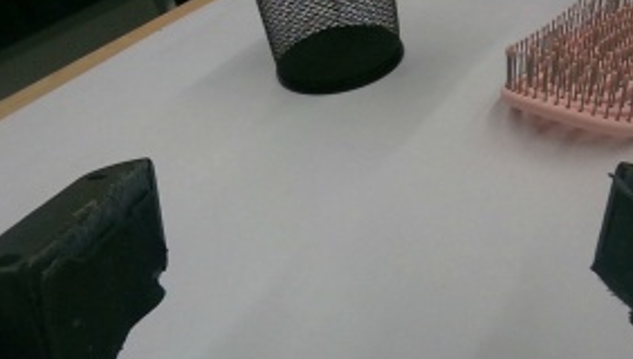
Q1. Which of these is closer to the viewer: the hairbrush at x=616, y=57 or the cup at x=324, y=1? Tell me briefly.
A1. The hairbrush, by the look of it.

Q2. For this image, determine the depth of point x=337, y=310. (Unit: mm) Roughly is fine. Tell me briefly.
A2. 168 millimetres or so.

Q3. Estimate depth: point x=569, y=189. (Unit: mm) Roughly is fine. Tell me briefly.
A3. About 187 millimetres from the camera.

